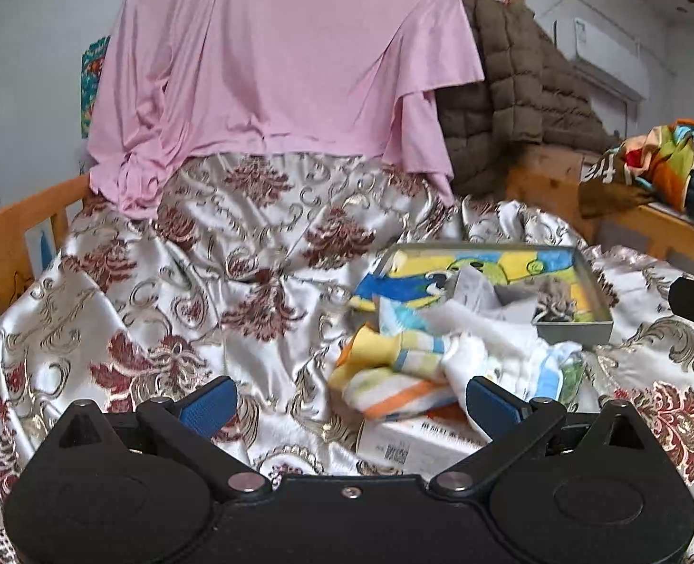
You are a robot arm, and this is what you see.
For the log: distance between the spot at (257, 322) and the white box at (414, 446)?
About 25 cm apart.
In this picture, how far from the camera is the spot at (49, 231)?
Depth: 58 cm.
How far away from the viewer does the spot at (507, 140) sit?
Roughly 78 cm from the viewpoint.
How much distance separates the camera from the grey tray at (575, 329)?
Maybe 37 cm.
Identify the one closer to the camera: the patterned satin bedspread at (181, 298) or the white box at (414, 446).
Going with the white box.
